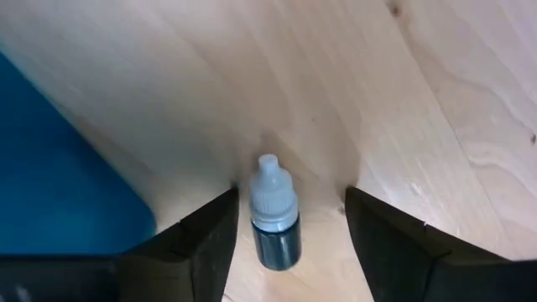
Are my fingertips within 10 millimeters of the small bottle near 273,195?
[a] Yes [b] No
b
